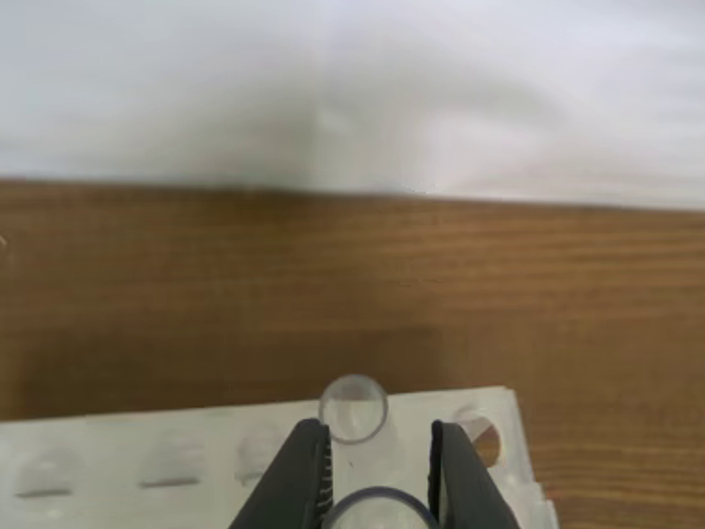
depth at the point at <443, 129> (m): 0.296
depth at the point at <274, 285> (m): 0.298
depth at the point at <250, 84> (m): 0.272
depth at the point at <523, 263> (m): 0.321
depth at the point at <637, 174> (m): 0.325
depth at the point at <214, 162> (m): 0.314
